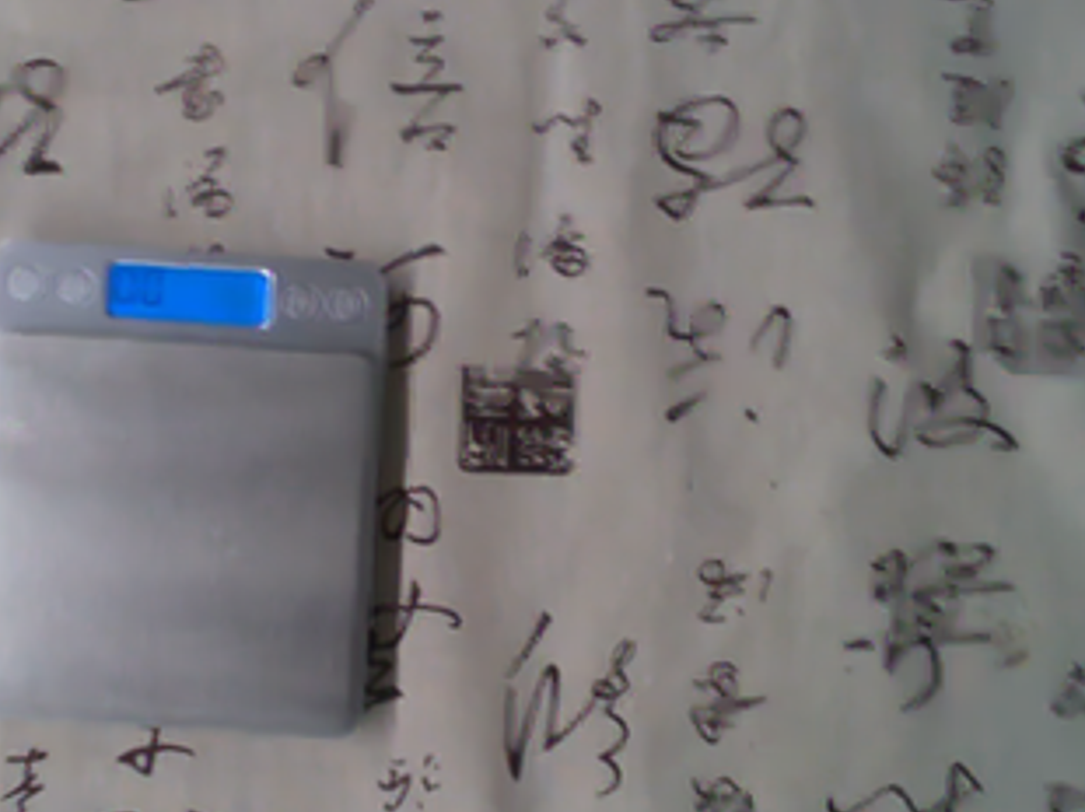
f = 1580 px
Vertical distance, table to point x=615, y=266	0.0 centimeters
